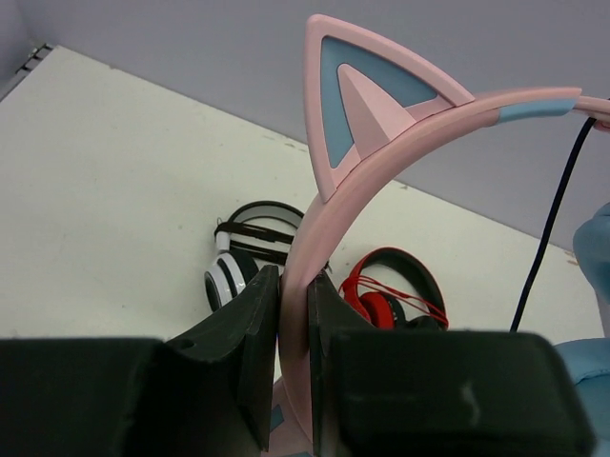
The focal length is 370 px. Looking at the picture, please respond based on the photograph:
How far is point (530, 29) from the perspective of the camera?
0.443 meters

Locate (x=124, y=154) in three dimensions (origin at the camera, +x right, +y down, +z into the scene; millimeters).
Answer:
(-274, -118, 554)

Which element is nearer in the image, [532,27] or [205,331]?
[205,331]

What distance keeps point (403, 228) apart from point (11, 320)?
570 mm

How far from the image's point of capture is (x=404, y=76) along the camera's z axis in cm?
11.1

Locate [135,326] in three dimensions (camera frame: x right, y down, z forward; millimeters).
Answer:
(-211, 114, 454)

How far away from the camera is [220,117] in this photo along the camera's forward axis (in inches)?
25.36

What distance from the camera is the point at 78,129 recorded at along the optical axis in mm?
549

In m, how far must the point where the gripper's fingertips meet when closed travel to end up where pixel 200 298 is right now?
0.377

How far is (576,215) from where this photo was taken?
679 mm

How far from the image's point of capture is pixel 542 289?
0.697 meters

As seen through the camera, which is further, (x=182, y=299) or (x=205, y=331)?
(x=182, y=299)

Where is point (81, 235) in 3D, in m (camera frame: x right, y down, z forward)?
(-0.295, 0.003, 0.481)

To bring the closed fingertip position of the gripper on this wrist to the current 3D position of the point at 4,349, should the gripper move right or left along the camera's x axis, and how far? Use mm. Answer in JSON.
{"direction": "left", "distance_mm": 22}

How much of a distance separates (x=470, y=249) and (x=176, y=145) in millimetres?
545

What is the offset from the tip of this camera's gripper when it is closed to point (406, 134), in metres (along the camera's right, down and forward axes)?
(0.036, -0.046, -0.037)

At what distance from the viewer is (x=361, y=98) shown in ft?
0.365

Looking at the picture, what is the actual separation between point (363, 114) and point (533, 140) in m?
0.577

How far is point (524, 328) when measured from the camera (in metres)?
0.640

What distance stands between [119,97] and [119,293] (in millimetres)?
332

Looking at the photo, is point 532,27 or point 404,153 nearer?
point 404,153

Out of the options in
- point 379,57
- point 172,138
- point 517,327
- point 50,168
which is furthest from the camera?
point 517,327

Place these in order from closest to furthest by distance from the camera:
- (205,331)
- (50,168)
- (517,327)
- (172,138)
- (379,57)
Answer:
1. (205,331)
2. (379,57)
3. (50,168)
4. (172,138)
5. (517,327)

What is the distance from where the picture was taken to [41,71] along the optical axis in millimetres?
574

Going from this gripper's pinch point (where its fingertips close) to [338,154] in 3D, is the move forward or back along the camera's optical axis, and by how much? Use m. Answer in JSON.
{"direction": "back", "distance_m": 0.036}

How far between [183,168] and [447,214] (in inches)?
18.96

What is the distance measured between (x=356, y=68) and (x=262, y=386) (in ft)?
0.306
